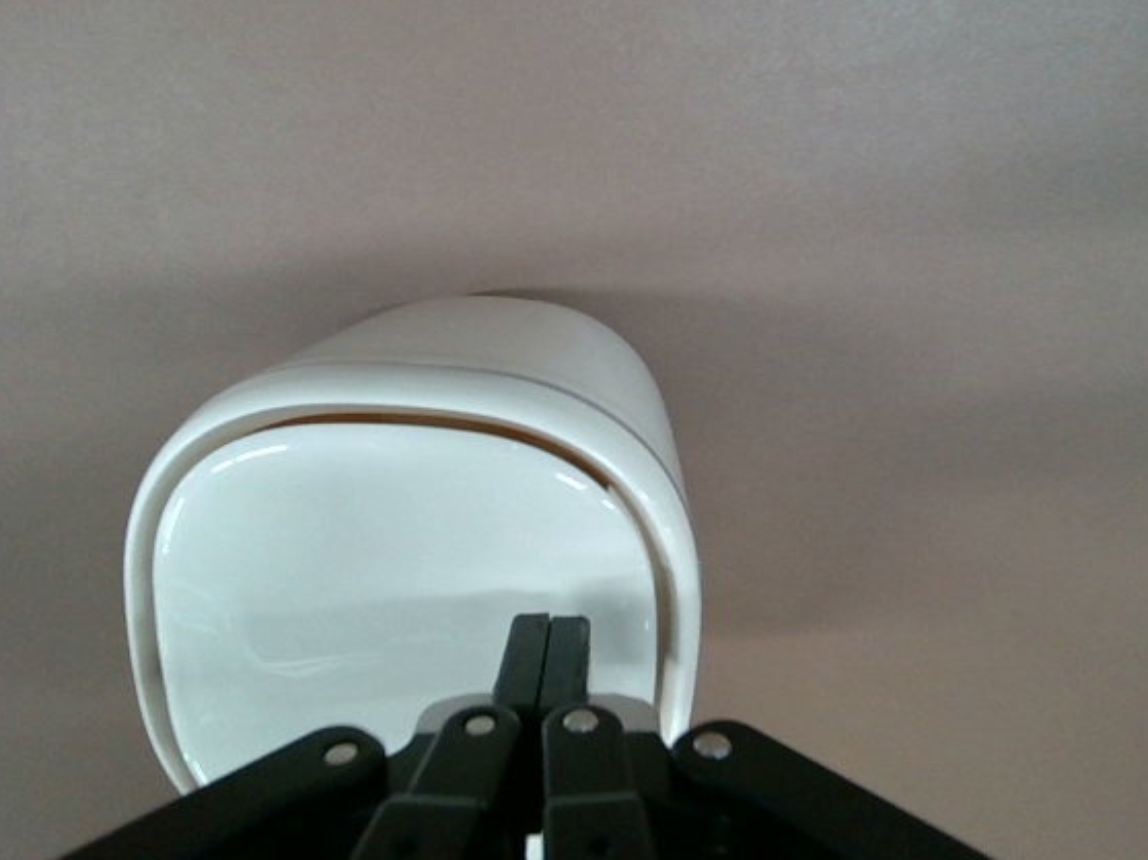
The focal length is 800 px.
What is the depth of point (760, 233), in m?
0.279
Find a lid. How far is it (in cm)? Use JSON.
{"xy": [344, 570], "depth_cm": 16.6}
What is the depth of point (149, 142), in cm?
28.0
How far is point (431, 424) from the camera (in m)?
0.160
